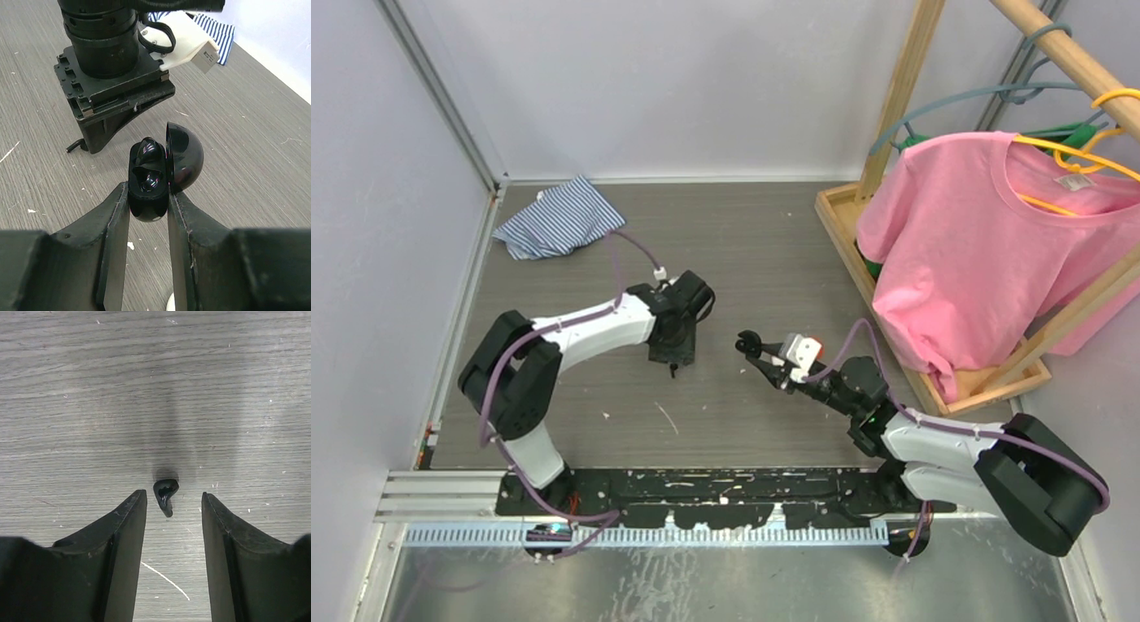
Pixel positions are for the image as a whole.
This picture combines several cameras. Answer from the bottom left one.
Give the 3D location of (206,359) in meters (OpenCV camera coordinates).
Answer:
(0.025, -0.054, 0.125)

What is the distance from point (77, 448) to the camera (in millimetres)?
159

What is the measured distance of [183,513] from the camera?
18.0 cm

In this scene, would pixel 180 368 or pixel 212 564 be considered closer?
pixel 212 564

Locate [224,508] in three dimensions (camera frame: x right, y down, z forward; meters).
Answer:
(0.031, 0.019, 0.112)

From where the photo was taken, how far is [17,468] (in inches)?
6.71

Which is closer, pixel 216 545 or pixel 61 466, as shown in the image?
pixel 216 545

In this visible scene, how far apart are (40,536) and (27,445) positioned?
0.080m

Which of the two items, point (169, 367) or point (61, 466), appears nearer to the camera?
point (169, 367)

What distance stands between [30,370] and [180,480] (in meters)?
0.105

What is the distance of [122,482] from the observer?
0.555 feet

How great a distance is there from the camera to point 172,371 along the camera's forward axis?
130 mm

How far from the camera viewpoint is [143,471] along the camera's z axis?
16.4 cm

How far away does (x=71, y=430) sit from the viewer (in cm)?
15.3

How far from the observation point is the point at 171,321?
0.118 meters

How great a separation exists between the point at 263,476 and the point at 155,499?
7.3 centimetres

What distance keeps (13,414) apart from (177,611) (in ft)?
0.732
